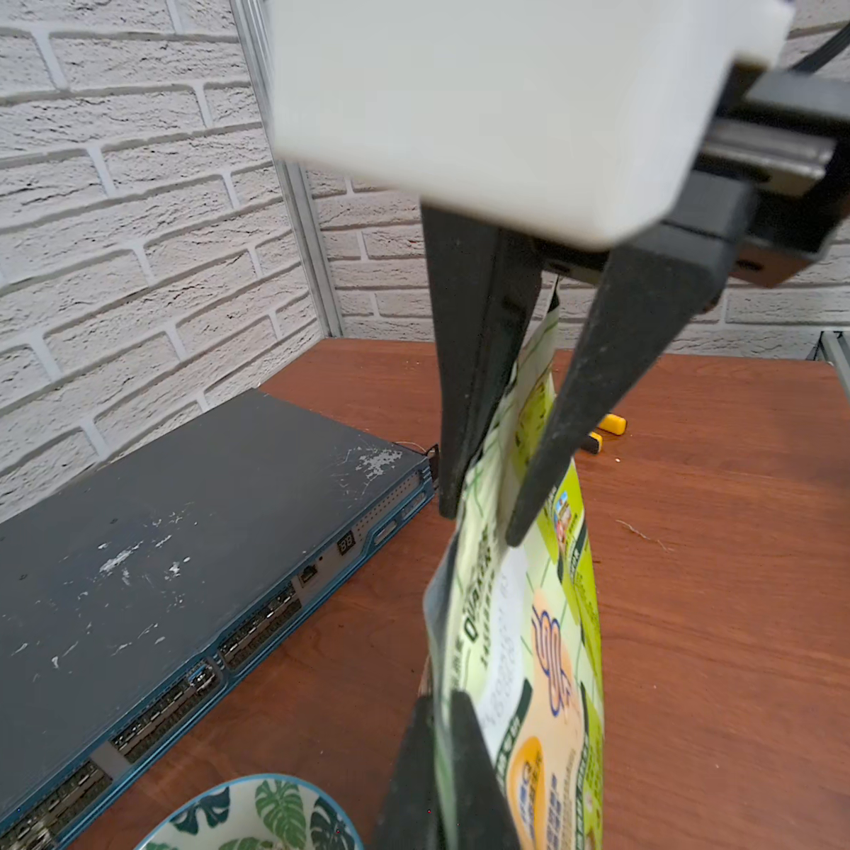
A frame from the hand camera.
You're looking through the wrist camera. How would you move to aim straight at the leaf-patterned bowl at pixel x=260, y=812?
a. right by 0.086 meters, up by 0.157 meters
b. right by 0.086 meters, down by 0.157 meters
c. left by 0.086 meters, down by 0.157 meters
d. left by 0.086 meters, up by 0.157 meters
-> c
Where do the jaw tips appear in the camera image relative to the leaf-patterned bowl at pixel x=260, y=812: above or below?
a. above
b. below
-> a
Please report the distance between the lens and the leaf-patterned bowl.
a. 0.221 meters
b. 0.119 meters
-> a
